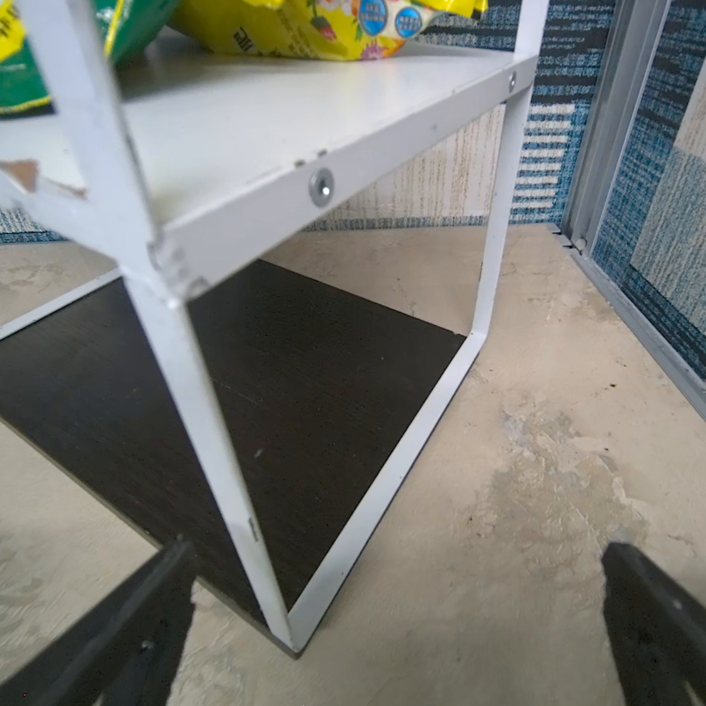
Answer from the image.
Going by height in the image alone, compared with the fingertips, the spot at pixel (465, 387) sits higher.
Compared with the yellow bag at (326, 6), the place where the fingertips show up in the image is lower.
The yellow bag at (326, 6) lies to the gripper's left.
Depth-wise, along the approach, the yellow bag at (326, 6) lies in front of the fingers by 5.1 inches.
